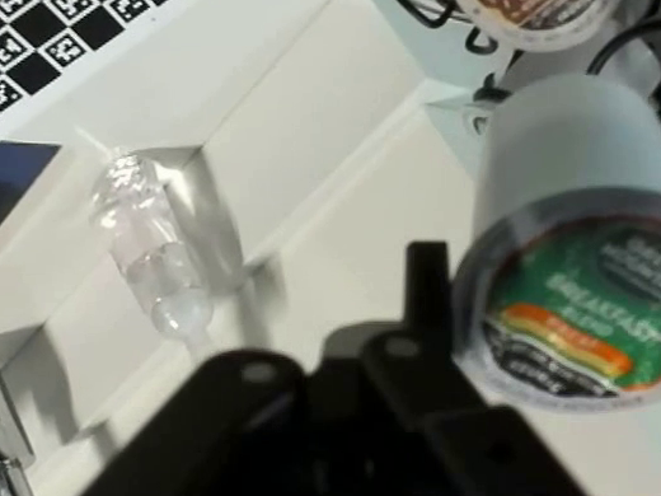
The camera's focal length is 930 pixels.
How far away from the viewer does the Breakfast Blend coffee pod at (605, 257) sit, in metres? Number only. 0.137
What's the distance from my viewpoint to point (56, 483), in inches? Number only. 33.4
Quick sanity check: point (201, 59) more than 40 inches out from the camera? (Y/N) N
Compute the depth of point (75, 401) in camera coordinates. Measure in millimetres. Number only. 823
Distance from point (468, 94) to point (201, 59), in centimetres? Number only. 18.6
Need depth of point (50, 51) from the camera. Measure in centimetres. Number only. 47.3
